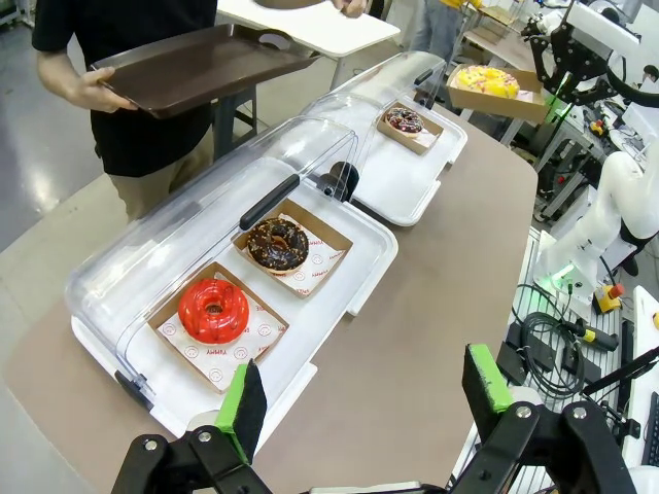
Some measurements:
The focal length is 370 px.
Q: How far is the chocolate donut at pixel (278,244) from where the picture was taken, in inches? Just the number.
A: 23.3
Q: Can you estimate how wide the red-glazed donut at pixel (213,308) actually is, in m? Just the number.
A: 0.095
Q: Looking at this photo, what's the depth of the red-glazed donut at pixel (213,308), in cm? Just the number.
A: 50.0
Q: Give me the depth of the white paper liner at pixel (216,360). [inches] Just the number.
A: 18.0
